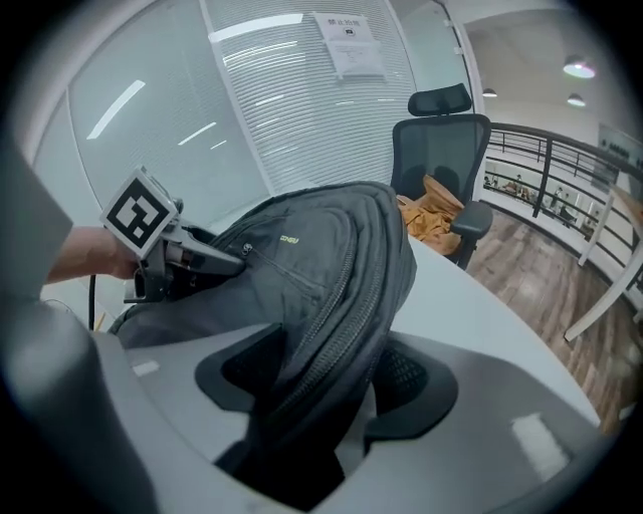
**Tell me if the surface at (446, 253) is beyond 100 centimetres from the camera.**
Nope

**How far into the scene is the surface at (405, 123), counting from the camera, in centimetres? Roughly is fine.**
62 centimetres

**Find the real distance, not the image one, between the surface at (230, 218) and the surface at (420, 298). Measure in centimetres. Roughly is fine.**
81 centimetres

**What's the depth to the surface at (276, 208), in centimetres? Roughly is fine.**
24 centimetres

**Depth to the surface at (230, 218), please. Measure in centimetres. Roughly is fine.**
67 centimetres

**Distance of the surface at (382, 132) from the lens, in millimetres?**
712 millimetres

